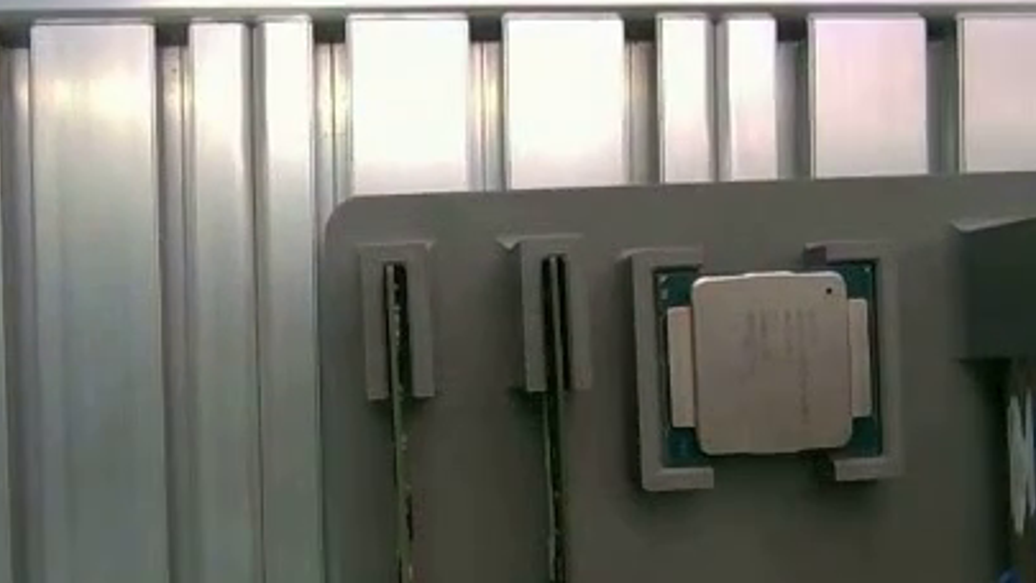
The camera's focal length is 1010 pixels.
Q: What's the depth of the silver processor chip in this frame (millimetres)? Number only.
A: 239
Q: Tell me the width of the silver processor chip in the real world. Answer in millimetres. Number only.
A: 38
